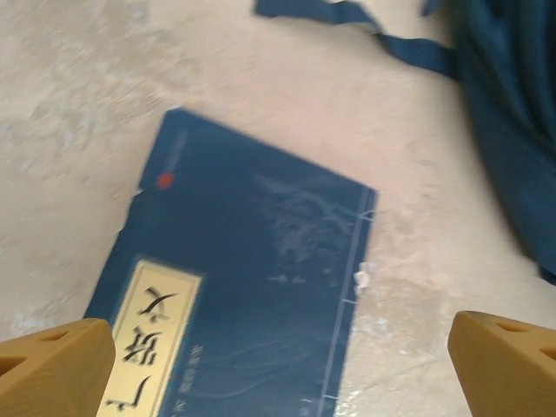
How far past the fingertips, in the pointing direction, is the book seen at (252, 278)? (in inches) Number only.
2.8
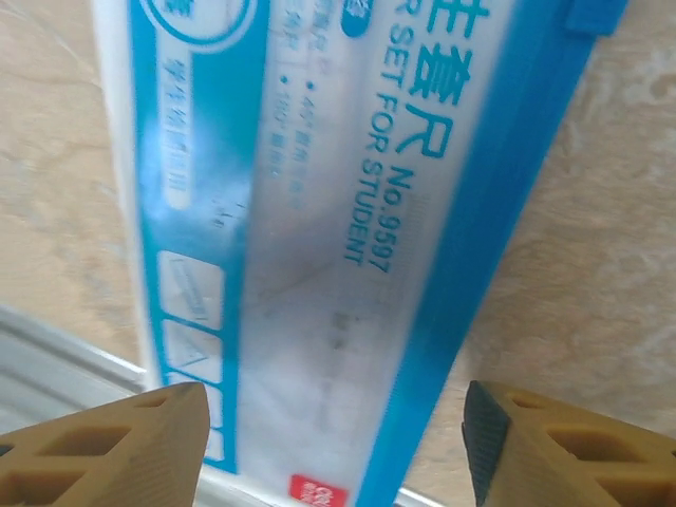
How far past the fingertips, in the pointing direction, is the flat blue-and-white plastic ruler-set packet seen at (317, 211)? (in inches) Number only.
0.4
